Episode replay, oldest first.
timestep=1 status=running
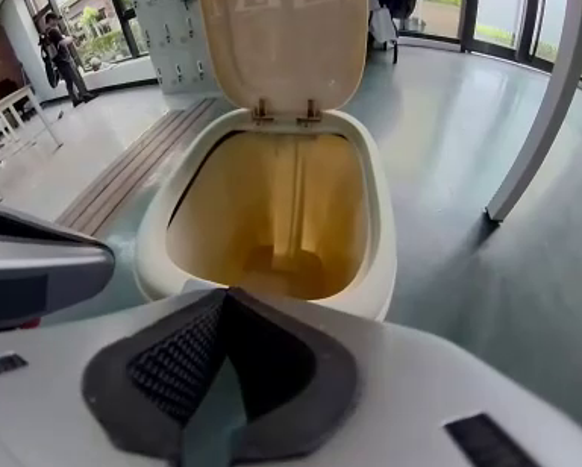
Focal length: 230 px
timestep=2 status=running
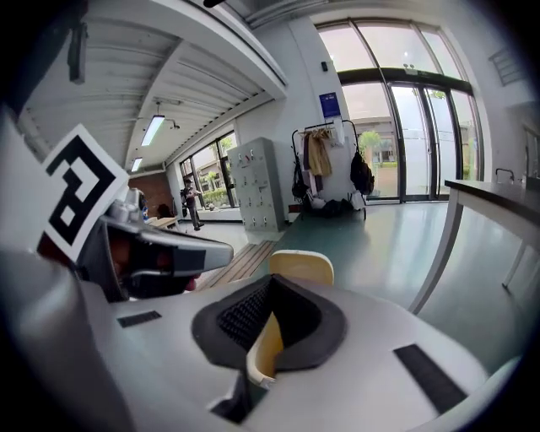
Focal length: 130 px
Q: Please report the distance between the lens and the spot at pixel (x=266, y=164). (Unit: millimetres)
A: 2169
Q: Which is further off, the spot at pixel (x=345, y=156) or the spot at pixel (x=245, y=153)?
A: spot at pixel (x=245, y=153)
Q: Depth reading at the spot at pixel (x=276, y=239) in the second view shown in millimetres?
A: 2288
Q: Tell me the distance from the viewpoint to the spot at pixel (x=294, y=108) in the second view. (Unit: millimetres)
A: 1974
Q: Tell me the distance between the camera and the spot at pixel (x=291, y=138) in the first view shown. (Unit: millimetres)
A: 327
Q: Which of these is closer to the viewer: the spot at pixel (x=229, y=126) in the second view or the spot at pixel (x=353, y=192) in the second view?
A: spot at pixel (x=353, y=192) in the second view
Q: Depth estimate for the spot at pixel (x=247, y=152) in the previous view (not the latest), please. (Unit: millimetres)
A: 330
